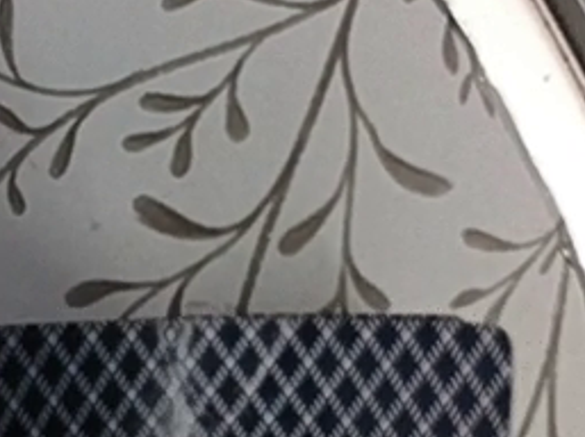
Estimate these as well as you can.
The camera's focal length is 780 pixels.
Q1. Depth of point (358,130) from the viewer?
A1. ~10.7 cm

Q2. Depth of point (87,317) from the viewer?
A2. ~10.6 cm

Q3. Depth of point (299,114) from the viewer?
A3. ~10.7 cm

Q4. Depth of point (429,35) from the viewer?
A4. ~10.8 cm

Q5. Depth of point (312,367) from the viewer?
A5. ~6.5 cm

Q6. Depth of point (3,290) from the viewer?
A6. ~10.7 cm

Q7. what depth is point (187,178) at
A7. ~10.7 cm

